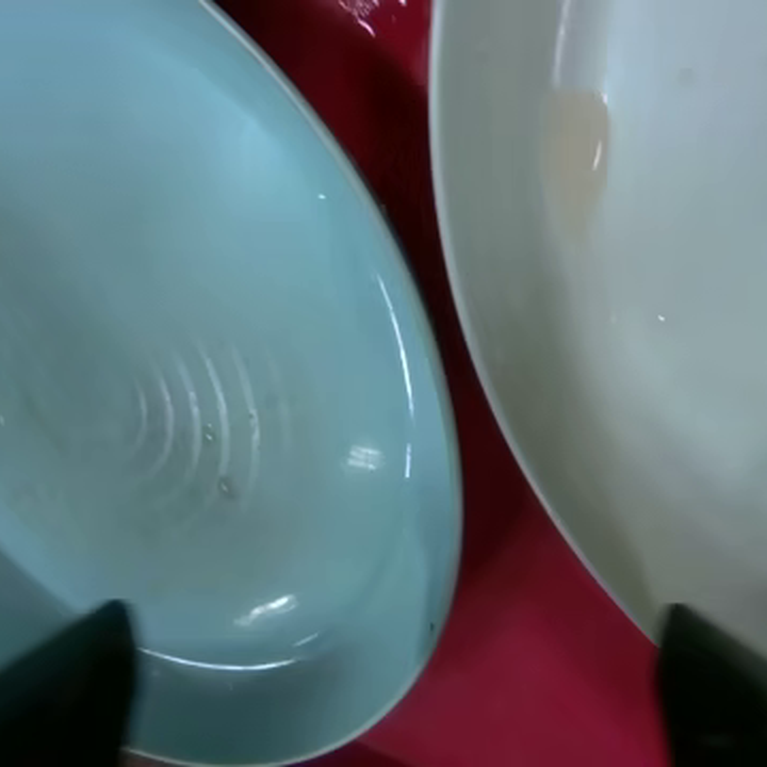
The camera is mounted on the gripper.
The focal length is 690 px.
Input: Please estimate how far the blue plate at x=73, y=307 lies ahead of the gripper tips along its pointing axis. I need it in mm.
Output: approximately 71mm
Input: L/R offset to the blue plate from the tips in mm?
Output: left: 71mm
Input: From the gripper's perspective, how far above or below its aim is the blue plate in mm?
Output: up: 23mm
